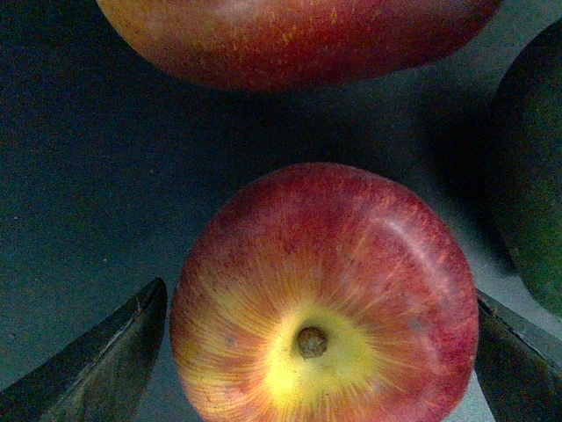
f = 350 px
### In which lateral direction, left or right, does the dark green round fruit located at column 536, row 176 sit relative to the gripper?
Right

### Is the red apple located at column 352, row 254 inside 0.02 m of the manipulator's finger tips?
No

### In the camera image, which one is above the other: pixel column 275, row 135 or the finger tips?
Pixel column 275, row 135

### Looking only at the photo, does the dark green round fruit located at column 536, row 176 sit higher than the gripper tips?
Yes

